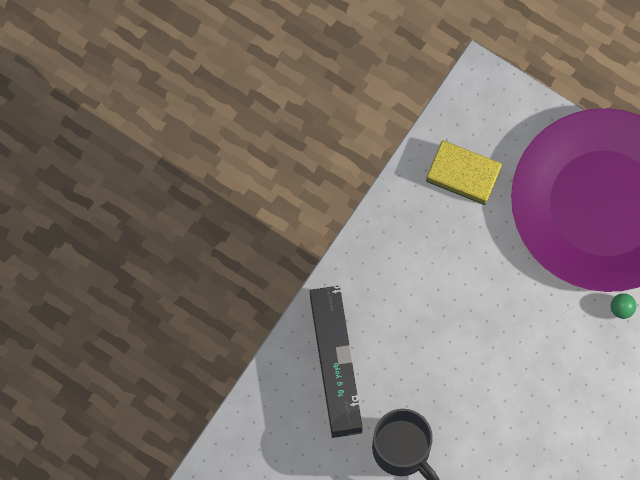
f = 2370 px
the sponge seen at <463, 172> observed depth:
3.31 metres
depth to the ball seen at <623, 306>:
3.25 metres
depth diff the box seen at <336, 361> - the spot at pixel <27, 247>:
-0.77 metres
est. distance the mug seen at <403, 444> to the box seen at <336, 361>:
0.15 metres
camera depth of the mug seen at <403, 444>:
3.23 metres
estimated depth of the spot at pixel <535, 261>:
3.30 metres
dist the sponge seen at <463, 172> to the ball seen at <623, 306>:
0.29 metres
